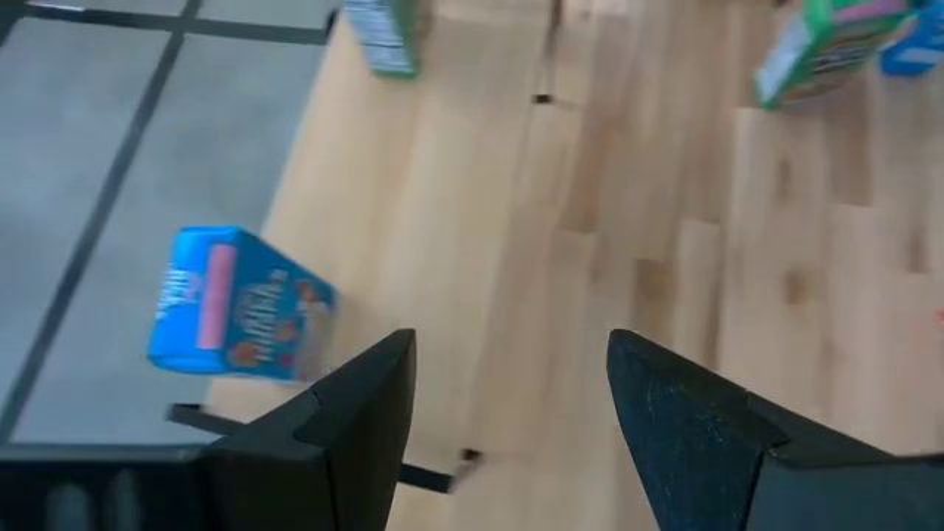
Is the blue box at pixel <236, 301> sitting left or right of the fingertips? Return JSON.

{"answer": "left"}

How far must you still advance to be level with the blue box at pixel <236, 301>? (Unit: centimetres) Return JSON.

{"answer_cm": 13}

